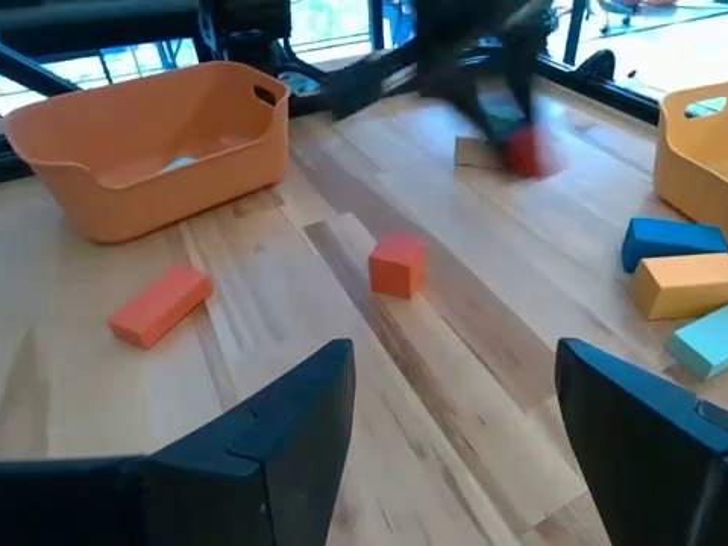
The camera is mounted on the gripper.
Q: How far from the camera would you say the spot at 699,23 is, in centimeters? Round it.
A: approx. 360 cm
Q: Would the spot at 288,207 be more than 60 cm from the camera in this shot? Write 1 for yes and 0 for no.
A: 0
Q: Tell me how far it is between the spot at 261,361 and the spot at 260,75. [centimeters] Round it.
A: approx. 30 cm
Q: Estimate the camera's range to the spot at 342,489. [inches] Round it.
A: approx. 9 in
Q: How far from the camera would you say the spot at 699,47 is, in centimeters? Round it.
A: approx. 320 cm
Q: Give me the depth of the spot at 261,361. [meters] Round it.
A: approx. 0.30 m
